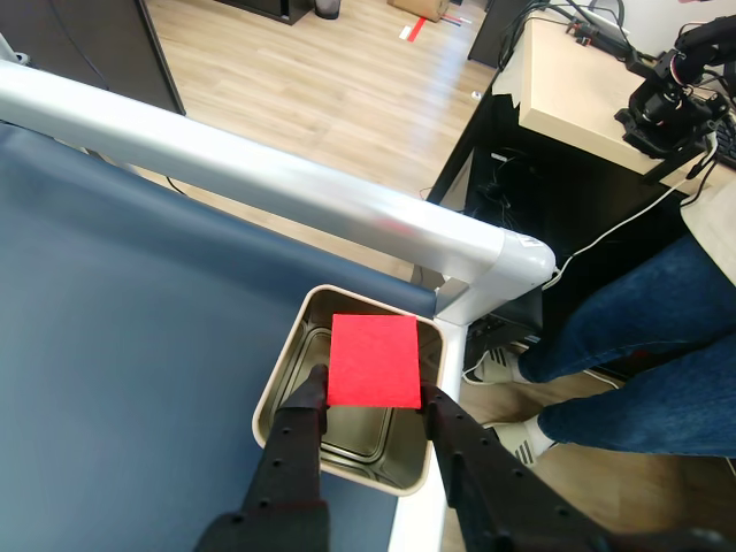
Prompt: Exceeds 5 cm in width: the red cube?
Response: no

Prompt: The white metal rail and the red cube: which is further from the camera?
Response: the white metal rail

